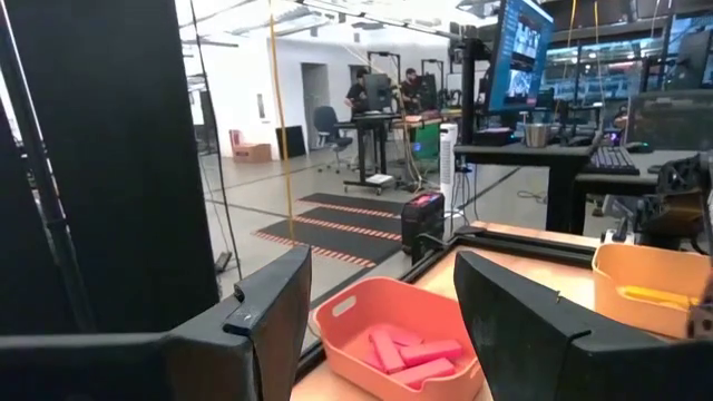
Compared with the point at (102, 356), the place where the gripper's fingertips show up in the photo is higher.
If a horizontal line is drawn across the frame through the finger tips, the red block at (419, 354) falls below it.
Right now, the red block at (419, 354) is 15.1 inches from the gripper tips.
